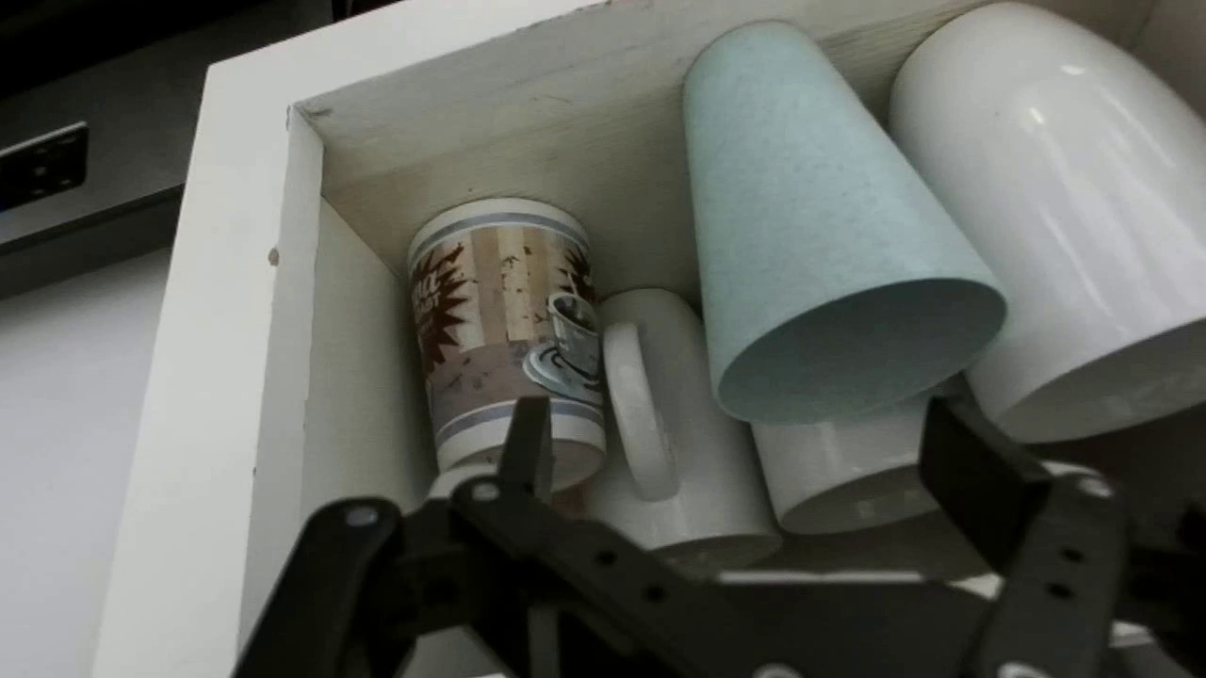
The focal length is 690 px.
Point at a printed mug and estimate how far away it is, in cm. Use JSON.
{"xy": [508, 330], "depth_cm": 27.1}
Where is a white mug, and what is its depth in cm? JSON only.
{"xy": [689, 423], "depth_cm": 31.3}
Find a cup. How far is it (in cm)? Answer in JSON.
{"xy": [820, 206], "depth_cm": 19.7}
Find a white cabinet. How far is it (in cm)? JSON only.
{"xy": [236, 235], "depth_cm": 22.3}
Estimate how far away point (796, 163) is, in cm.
20.8
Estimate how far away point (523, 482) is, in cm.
12.2
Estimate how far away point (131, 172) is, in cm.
58.6
